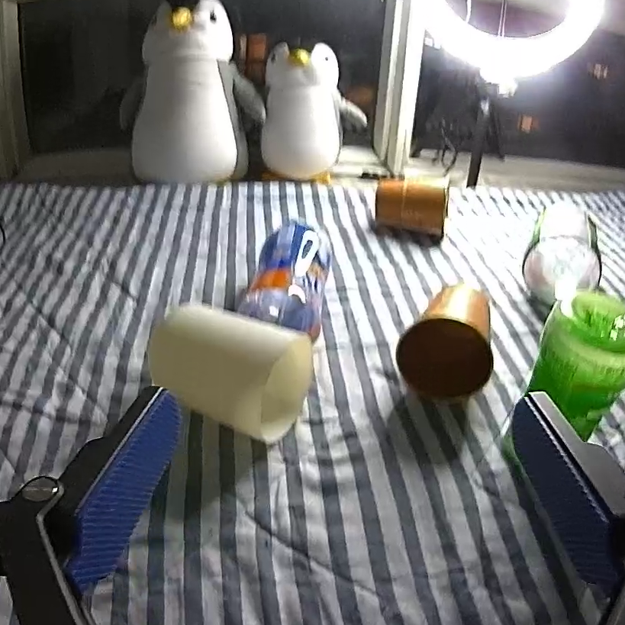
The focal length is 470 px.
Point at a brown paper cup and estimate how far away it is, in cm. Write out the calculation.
Pixel: (443, 358)
Endpoints: (397, 345), (489, 339)
Size in pixels = √((489 − 397)² + (345 − 339)²) = 92 px
Physical size ≈ 6.7 cm
Depth = focal length × physical size / size in pixels = 470 × 6.7 / 92 = 34.2 cm
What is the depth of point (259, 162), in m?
0.70
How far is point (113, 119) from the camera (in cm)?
71.5
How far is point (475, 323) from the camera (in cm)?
32.1
